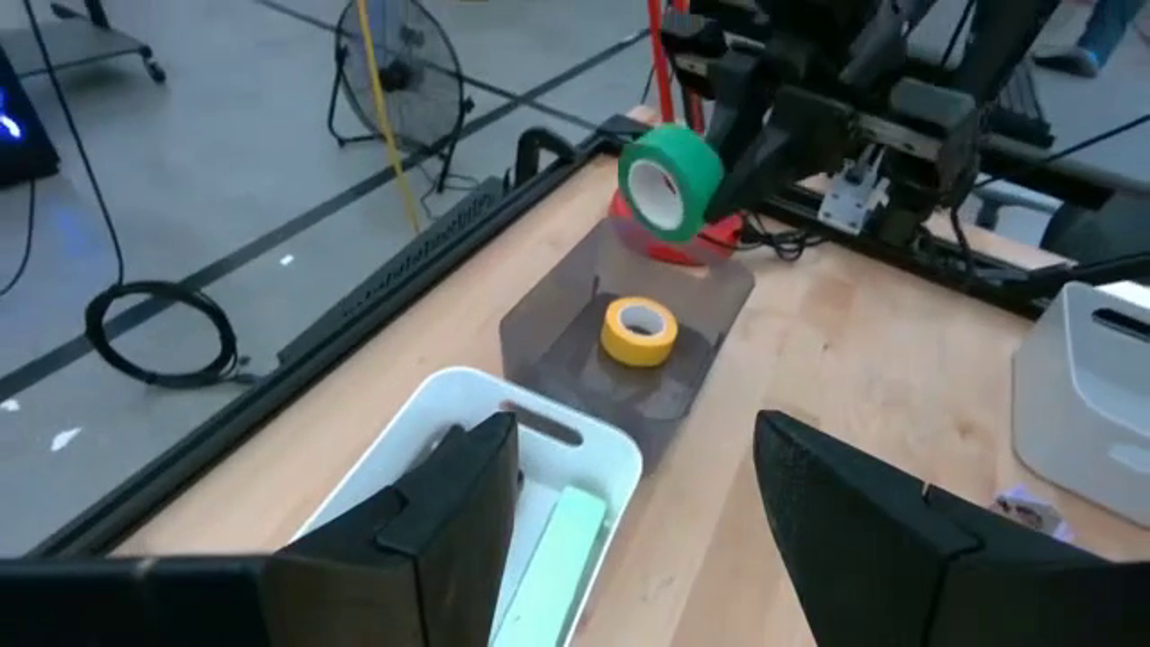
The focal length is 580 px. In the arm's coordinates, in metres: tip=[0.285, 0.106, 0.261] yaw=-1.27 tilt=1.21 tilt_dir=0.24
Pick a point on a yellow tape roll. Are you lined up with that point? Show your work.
Yellow tape roll: pixel (640, 331)
Spot straight below the gripper: below the picture
Gap right in the picture: about 0.076 m
Gap up in the picture: about 0.304 m
Picture right, in the arm's axes = (cos(yaw), sin(yaw)) = (cos(-1.27), sin(-1.27)) = (0.296, -0.955)
Picture up, in the arm's axes = (-sin(yaw), cos(yaw)) = (0.955, 0.296)
Move = gap right * picture right + gap up * picture up = 0.076 * (0.296, -0.955) + 0.304 * (0.955, 0.296) = (0.313, 0.017) m
New position = tip + move = (0.285, 0.106) + (0.313, 0.017) = (0.598, 0.123) m
Length of the move = sqrt(0.313^2 + 0.017^2) = 0.313 m
Lined up (within 0.02 m)? 0.313 >= 0.02, so no
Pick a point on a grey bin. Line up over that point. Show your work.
Grey bin: pixel (559, 324)
Spot straight below the gripper: below the picture
Gap right in the picture: about 0.007 m
Gap up in the picture: about 0.306 m
Picture right, in the arm's axes = (cos(yaw), sin(yaw)) = (cos(-1.27), sin(-1.27)) = (0.296, -0.955)
Picture up, in the arm's axes = (-sin(yaw), cos(yaw)) = (0.955, 0.296)
Move = gap right * picture right + gap up * picture up = 0.007 * (0.296, -0.955) + 0.306 * (0.955, 0.296) = (0.294, 0.084) m
New position = tip + move = (0.285, 0.106) + (0.294, 0.084) = (0.579, 0.190) m
Length of the move = sqrt(0.294^2 + 0.084^2) = 0.306 m
Lined up before moving (within 0.02 m)? 0.306 >= 0.02, so no
